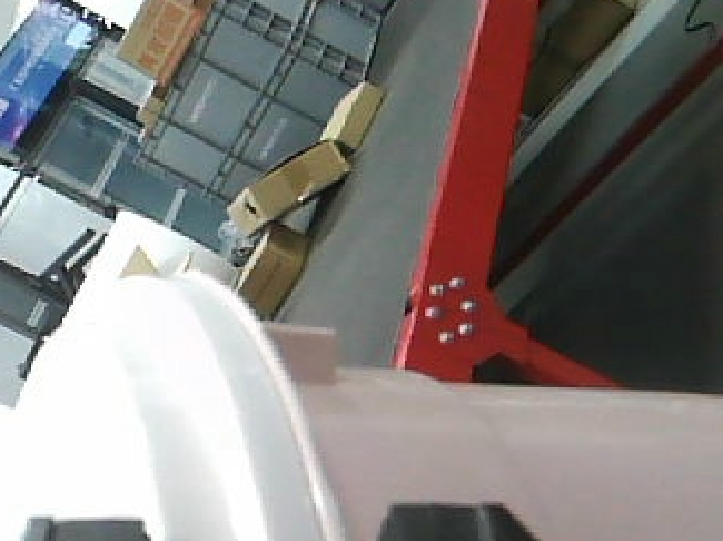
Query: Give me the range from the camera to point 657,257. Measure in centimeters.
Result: Around 242.9 cm.
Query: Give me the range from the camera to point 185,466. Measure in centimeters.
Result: Around 12.3 cm.
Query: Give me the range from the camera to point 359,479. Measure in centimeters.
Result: Around 13.2 cm.
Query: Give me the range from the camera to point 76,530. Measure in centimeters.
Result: Around 10.1 cm.
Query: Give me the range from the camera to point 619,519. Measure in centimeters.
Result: Around 15.6 cm.
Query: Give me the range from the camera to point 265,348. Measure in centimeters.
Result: Around 14.3 cm.
